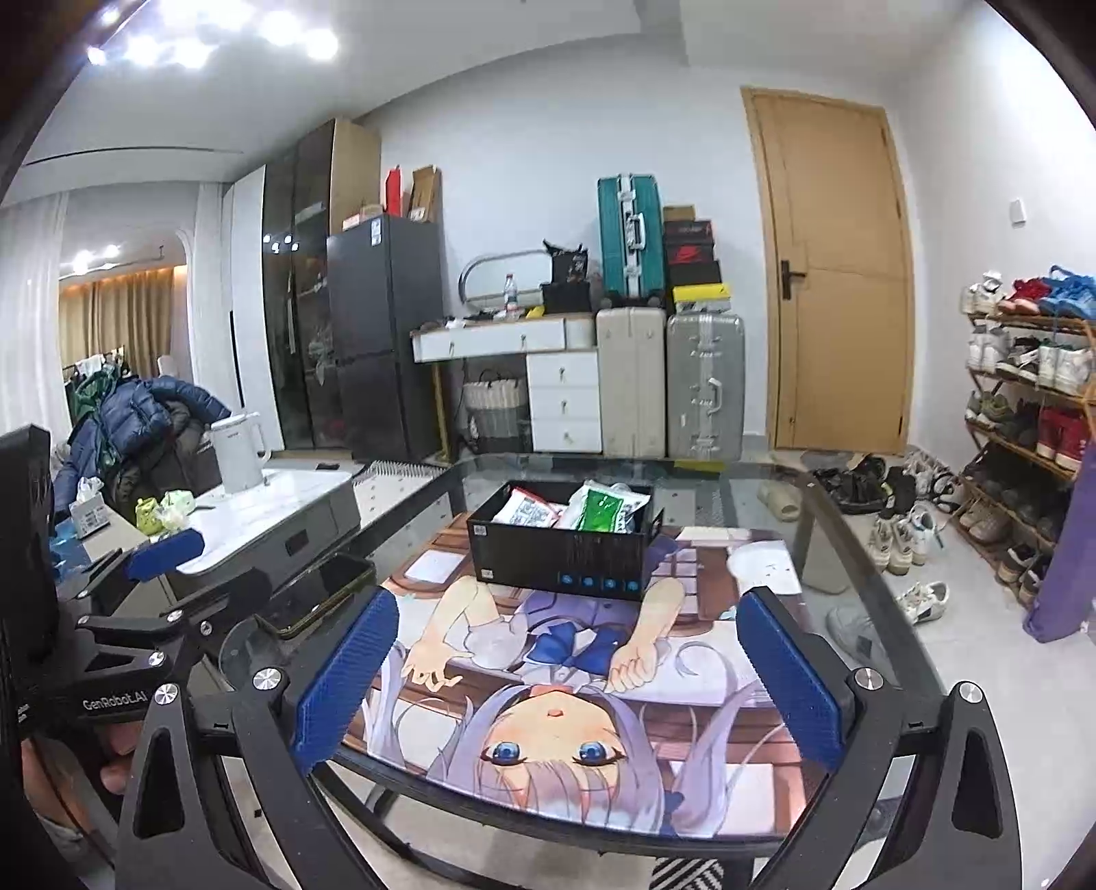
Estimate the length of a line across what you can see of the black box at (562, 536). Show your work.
Physical size ≈ 17.7 cm
Endpoints: (468, 525), (648, 547)
Apparent size = √((648 − 468)² + (547 − 525)²) = 181 px
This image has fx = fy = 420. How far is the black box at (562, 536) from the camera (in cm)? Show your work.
Distance from the camera = focal length × physical size / apparent size = 420 × 17.7 / 181 = 41.1 cm
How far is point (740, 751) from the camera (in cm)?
21.6
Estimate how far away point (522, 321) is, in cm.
187.3
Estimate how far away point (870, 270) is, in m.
1.682
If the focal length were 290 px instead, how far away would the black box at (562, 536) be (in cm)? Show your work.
Distance from the camera = focal length × physical size / apparent size = 290 × 17.7 / 181 = 28.4 cm
